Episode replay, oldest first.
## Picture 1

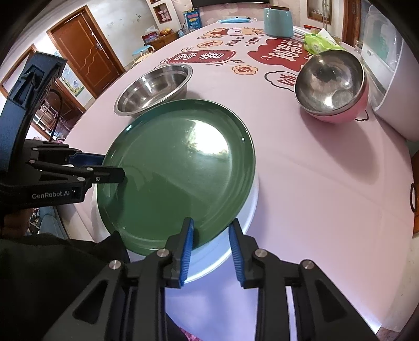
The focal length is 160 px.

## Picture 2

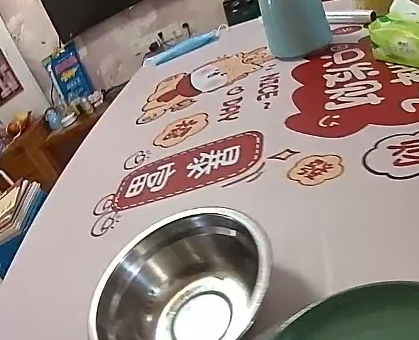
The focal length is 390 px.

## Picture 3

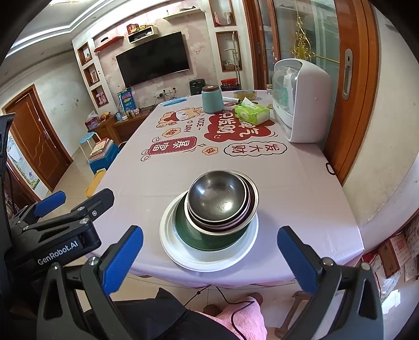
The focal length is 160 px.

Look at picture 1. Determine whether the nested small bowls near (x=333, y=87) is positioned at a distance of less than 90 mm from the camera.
no

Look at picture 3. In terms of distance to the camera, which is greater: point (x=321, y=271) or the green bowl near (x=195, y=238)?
green bowl near (x=195, y=238)

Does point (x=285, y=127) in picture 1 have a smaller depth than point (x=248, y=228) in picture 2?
yes

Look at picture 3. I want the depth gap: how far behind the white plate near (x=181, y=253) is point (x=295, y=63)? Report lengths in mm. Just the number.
78

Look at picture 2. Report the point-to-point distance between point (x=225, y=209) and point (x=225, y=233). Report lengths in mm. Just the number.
18

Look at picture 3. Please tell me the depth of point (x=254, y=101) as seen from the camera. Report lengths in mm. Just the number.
842

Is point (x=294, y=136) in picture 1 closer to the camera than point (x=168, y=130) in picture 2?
yes

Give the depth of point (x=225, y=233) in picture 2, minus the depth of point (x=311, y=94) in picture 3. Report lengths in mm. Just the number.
-51

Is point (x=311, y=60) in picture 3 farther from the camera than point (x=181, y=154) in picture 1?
yes

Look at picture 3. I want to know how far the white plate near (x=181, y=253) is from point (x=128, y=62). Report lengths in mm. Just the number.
2665

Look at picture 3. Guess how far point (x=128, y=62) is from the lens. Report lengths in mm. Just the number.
1703

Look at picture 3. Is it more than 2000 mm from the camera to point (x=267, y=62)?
no

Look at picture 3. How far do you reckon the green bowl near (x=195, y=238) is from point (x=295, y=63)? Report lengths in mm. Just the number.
626

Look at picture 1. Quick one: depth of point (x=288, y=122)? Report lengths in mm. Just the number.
194

